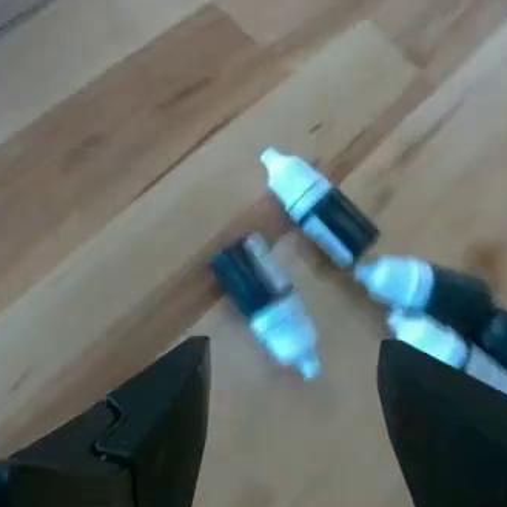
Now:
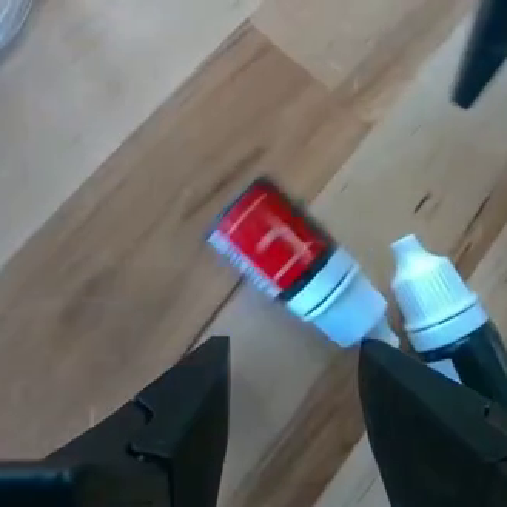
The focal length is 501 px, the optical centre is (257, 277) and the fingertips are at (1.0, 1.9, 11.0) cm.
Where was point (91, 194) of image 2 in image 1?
[94, 88]
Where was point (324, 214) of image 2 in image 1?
[248, 123]
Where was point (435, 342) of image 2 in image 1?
[302, 212]
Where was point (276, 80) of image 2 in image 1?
[228, 38]
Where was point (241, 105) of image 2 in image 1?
[201, 49]
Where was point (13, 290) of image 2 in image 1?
[38, 134]
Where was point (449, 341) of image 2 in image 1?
[308, 209]
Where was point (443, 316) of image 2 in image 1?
[300, 193]
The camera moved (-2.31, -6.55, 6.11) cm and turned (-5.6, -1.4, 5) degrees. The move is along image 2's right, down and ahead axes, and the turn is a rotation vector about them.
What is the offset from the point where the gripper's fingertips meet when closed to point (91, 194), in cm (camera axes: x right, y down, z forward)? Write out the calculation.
Same point in image 1: (94, 88)
Lens distortion: small
Corrected for the turn = (94, 88) rotated by (5.6, 1.4, -5) degrees = (82, 47)
Parallax in y = 47 - 194 = -147 px
Pixels from centre = 47 - 277 = -230 px
Depth = (focal length * move down - pixels from centre * move ahead) / parallax = (501 * (-6.55) - (-230) * 6.11) / (-147) = (-3281.55 - (-1405.3)) / (-147) = -1876.25 / (-147) = 12.8 cm
Right of the camera = (x - centre x) * depth / focal length = (91 - 257) * 12.8 / 501 = -4.2 cm
Down from the camera = (y - centre y) * depth / focal length = (194 - 277) * 12.8 / 501 = -2.1 cm
Offset = (right, down, depth) - fingertips = (-4.2, -2.1, 12.8) - (1.0, 1.9, 11.0) = (-5.2, -4.0, 1.8) cm
Between the fingers? no
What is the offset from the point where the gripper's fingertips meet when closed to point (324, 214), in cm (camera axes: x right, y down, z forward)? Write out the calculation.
Same point in image 1: (248, 123)
Lens distortion: small
Corrected for the turn = (248, 123) rotated by (5.6, 1.4, -5) degrees = (244, 69)
Parallax in y = 69 - 214 = -145 px
Pixels from centre = 69 - 277 = -208 px
Depth = (focal length * move down - pixels from centre * move ahead) / parallax = (501 * (-6.55) - (-208) * 6.11) / (-145) = (-3281.55 - (-1270.88)) / (-145) = -2010.67 / (-145) = 13.9 cm
Right of the camera = (x - centre x) * depth / focal length = (324 - 257) * 13.9 / 501 = 1.9 cm
Down from the camera = (y - centre y) * depth / focal length = (214 - 277) * 13.9 / 501 = -1.7 cm
Offset = (right, down, depth) - fingertips = (1.9, -1.7, 13.9) - (1.0, 1.9, 11.0) = (0.9, -3.6, 2.9) cm
Between the fingers? no
